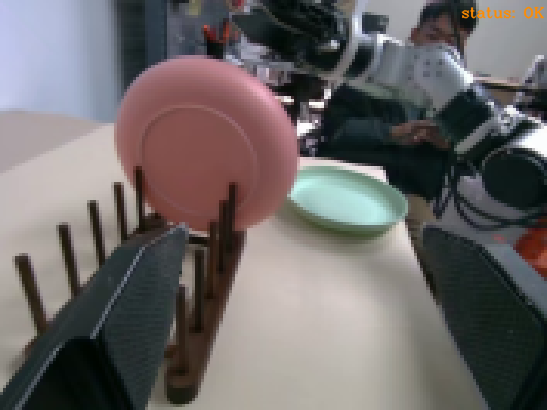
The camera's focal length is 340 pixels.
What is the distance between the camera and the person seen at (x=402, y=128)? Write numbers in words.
nine hundred ninety-two millimetres

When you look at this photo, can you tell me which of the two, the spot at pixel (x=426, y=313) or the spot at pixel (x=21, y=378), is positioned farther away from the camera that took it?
the spot at pixel (x=426, y=313)

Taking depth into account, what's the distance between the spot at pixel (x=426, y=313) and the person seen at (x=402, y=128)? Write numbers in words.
seven hundred sixty-five millimetres

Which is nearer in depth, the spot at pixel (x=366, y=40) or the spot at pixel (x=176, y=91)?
the spot at pixel (x=176, y=91)

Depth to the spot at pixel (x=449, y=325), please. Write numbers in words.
eighty-six millimetres

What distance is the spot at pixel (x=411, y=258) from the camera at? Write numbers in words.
four hundred twenty-seven millimetres

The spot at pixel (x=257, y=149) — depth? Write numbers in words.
two hundred ninety-six millimetres

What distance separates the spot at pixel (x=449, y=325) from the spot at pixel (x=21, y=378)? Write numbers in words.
ninety-one millimetres

